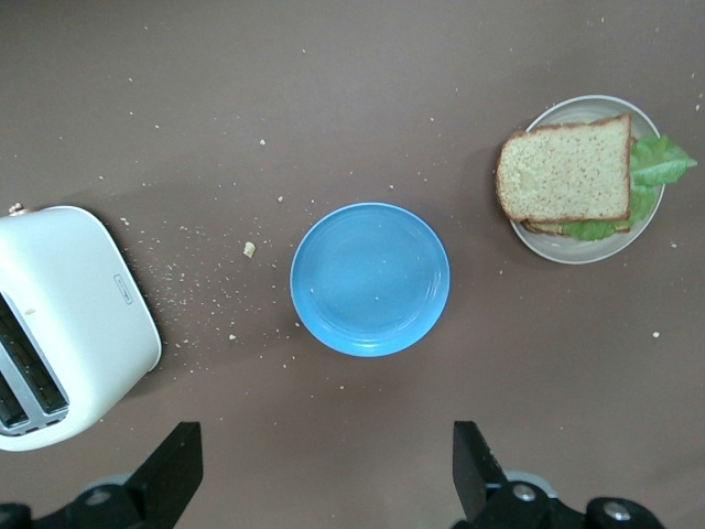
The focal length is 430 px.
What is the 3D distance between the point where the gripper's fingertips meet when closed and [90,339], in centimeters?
35.8

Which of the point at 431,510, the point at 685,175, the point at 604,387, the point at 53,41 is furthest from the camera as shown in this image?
the point at 431,510

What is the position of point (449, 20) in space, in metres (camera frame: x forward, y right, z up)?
(0.481, 0.106, 0.283)

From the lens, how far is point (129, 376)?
0.471m

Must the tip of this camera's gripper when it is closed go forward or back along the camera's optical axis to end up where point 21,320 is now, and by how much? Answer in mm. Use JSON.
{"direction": "forward", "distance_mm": 218}

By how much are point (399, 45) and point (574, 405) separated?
53.4 cm

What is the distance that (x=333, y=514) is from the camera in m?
0.639

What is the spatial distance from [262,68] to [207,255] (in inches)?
9.12

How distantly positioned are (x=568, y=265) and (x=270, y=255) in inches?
15.24

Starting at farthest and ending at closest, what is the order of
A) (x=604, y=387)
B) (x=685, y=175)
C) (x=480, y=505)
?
1. (x=604, y=387)
2. (x=685, y=175)
3. (x=480, y=505)

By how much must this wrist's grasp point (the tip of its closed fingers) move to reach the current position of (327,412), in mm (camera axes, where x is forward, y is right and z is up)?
(432, -30, -138)

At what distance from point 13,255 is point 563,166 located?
0.558 m

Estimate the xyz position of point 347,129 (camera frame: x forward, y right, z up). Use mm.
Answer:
(506, -10, 166)

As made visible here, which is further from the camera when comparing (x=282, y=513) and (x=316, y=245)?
(x=282, y=513)

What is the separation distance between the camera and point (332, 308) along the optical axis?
0.552m

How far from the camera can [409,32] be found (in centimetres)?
48.2

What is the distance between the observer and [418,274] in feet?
1.783

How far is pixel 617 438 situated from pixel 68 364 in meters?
0.709

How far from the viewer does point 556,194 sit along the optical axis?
48.7 cm

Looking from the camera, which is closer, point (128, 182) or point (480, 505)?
point (480, 505)

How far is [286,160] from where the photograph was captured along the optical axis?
0.512m

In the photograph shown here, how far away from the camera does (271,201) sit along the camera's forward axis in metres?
0.523

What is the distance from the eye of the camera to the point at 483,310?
0.566m

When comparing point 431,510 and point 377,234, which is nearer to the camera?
point 377,234

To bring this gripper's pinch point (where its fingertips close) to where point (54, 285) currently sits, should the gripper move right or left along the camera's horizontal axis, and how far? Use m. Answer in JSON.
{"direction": "left", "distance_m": 0.274}

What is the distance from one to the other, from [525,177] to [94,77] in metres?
0.508

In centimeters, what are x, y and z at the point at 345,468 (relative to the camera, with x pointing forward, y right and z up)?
(62.0, -1.6, -29.1)
